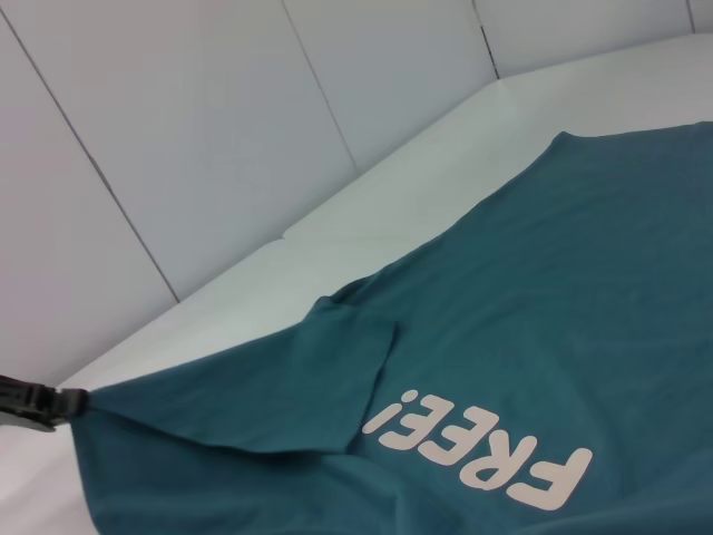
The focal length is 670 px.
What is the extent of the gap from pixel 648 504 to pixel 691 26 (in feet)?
2.978

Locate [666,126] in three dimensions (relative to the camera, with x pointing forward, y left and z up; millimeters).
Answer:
(759, -338, 159)

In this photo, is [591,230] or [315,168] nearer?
[591,230]

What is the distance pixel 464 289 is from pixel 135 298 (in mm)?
512

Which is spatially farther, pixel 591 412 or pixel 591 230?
pixel 591 230

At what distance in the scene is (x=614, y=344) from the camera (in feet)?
1.497

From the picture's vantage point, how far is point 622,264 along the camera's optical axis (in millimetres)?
543

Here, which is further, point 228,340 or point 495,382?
point 228,340

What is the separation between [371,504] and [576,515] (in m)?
0.122

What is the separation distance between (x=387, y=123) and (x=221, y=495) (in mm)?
838

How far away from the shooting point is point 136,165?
0.927m

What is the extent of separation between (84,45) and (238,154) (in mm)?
250

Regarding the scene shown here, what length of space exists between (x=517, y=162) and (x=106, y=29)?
0.562 metres

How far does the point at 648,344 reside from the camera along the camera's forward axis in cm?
44.1

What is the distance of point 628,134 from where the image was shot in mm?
789

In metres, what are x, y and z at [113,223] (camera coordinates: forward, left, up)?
(0.914, 0.336, 0.062)

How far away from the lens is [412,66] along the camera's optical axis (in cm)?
120.2

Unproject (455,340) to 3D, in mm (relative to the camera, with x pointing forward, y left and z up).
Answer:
(544, -74, -58)

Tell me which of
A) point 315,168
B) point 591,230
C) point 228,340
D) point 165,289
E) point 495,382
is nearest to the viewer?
point 495,382

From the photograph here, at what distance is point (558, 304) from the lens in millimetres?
531

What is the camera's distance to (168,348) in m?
0.815

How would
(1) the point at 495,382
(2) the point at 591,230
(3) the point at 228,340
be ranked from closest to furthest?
(1) the point at 495,382 → (2) the point at 591,230 → (3) the point at 228,340

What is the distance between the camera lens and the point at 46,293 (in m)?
0.869
